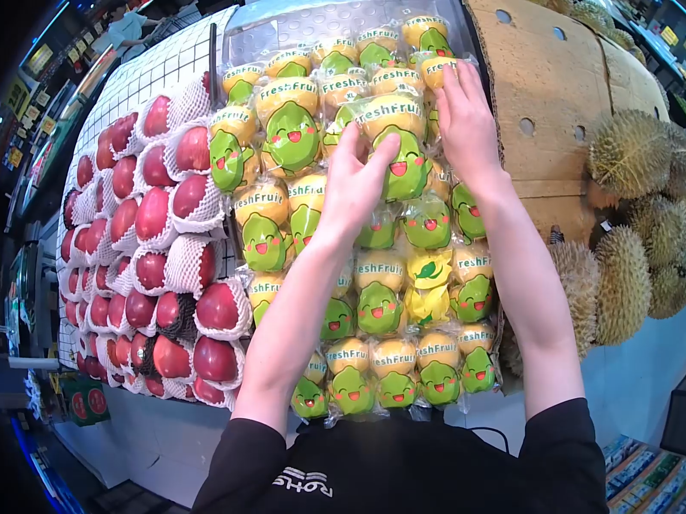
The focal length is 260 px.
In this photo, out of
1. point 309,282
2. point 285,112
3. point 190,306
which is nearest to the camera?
point 309,282

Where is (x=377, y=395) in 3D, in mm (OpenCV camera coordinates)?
(51, 222, 380)

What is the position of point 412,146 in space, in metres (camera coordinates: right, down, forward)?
(0.069, -0.114, 0.246)

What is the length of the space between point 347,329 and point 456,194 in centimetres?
24.6

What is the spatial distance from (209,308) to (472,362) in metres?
0.421

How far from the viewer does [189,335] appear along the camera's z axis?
0.379 m

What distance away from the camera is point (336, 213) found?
0.248m

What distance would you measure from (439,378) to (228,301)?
1.134 feet

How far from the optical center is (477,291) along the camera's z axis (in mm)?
341

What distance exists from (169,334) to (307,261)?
319 millimetres

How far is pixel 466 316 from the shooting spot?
1.167ft

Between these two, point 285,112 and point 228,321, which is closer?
point 285,112

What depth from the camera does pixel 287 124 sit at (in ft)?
0.977

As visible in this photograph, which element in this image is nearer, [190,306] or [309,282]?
[309,282]

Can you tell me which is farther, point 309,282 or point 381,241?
point 381,241

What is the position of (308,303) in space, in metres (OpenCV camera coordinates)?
(-0.036, 0.048, 0.268)

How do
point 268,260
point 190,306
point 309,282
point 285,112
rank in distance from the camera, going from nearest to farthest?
point 309,282
point 285,112
point 268,260
point 190,306

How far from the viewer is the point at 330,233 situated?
253mm

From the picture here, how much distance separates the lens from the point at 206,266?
386mm

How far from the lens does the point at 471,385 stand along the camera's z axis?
347 millimetres

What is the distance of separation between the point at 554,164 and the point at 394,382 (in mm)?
513

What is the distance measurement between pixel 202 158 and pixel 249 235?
5.95 inches

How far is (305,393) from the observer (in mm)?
376
